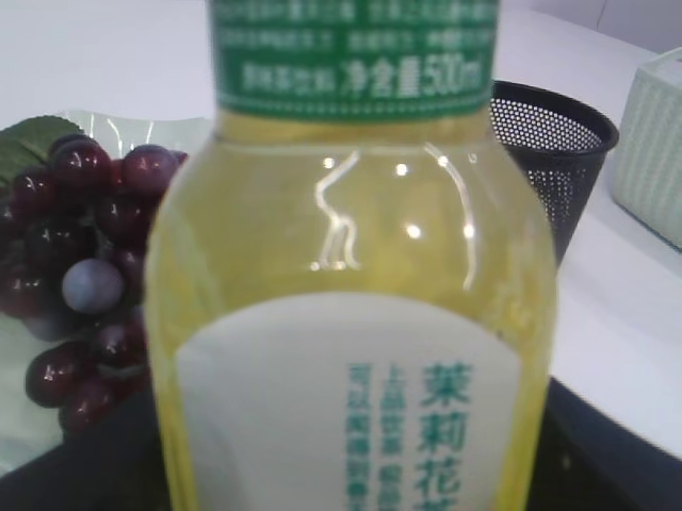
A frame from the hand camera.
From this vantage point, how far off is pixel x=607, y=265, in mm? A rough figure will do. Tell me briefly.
Pixel x=607, y=265 appears at a camera distance of 315 millimetres.

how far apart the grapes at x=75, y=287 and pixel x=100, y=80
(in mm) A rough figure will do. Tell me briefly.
The Euclidean distance from the grapes at x=75, y=287 to pixel x=100, y=80 measures 360 millimetres.

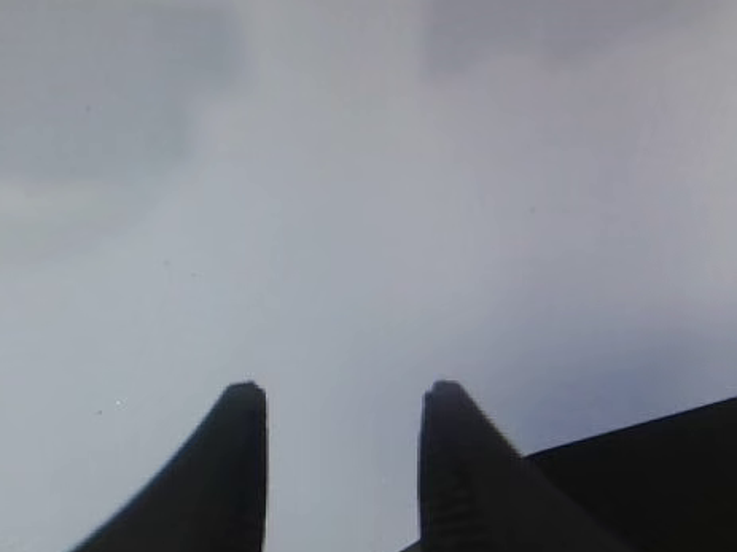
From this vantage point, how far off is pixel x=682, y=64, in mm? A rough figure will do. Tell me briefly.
Pixel x=682, y=64 appears at a camera distance of 236 millimetres.

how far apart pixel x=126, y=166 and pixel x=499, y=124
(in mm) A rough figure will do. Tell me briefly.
The Euclidean distance from pixel x=126, y=166 to pixel x=499, y=124 measures 108 millimetres.

